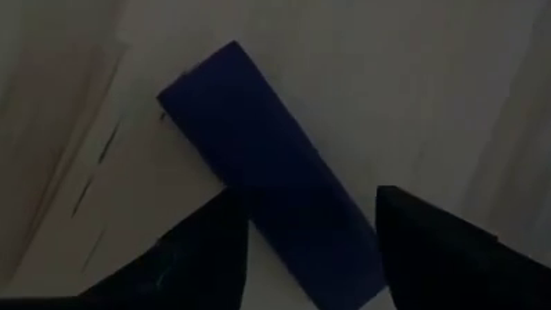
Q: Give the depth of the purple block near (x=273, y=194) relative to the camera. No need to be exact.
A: ~0.11 meters.
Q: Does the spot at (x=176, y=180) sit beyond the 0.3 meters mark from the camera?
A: No.
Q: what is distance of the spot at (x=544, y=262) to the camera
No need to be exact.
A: ~0.14 meters.
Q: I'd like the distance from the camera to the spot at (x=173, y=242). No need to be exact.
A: ~0.07 meters.
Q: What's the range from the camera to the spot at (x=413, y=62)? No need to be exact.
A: ~0.13 meters.
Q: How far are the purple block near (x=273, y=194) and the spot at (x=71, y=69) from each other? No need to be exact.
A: ~0.06 meters.
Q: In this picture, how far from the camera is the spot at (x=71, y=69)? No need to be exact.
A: ~0.12 meters.
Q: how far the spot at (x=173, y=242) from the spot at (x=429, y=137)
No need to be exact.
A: ~0.09 meters.
